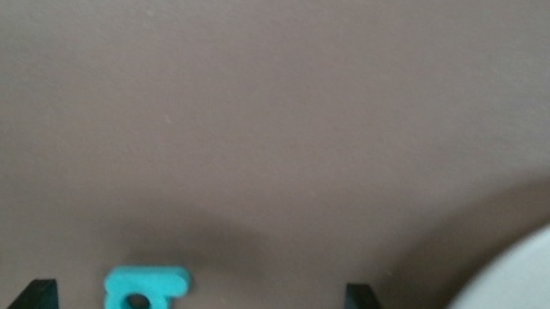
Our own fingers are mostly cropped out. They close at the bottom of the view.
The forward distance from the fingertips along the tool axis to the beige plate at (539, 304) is 1.6cm.
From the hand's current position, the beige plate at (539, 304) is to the right.
